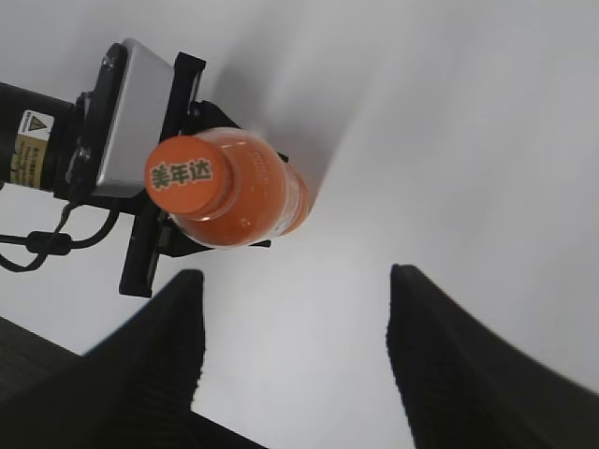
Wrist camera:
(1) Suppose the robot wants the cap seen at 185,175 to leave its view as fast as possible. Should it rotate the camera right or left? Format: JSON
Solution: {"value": "right"}
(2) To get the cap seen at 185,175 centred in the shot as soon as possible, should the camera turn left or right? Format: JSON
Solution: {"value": "left"}
